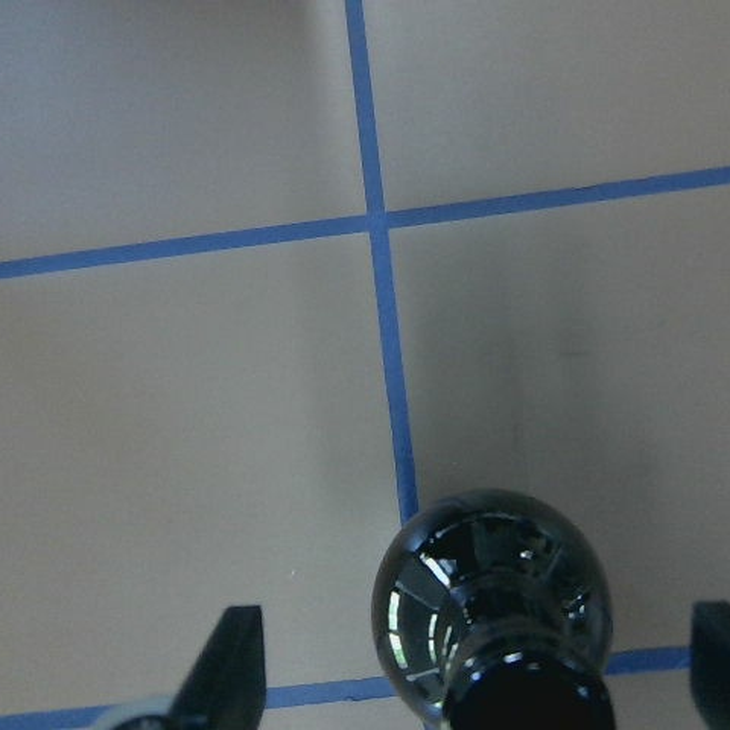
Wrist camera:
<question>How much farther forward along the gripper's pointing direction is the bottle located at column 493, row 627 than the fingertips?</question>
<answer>~0.7 cm</answer>
